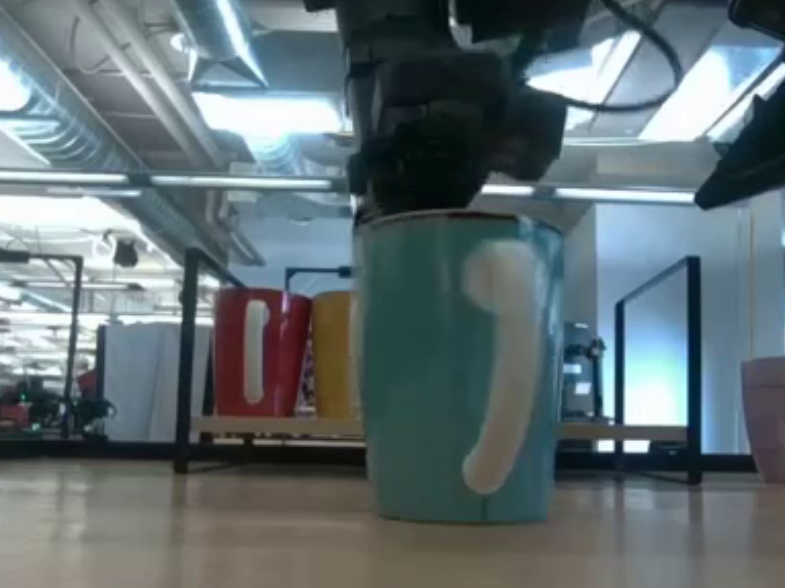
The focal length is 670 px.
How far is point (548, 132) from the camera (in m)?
0.34
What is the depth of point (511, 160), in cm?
37.4
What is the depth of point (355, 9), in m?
0.34
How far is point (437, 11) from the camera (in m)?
0.35
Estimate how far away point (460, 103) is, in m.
0.26
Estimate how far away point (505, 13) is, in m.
0.35
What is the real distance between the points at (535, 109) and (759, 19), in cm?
15.3
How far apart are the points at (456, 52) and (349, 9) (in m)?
0.11
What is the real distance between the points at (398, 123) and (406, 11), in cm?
6.0
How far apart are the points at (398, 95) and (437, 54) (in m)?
0.02
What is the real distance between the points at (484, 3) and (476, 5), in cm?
1.2
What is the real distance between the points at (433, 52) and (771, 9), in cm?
22.8
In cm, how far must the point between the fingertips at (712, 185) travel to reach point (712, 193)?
2.1
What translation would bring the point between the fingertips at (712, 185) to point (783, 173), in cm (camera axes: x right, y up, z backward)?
4.8, 1.2, -1.8
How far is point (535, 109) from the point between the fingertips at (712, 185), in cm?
10.4
